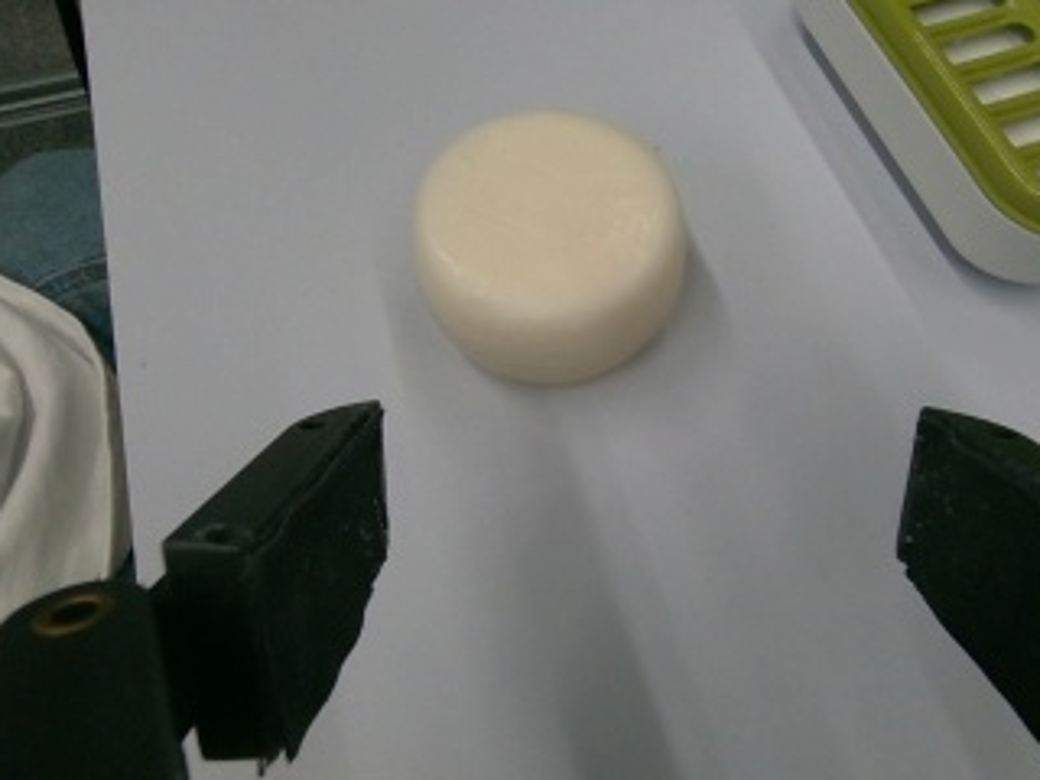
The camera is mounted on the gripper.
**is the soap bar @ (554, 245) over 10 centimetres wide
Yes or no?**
No

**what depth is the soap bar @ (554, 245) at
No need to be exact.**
The soap bar @ (554, 245) lies at roughly 0.15 metres from the camera.

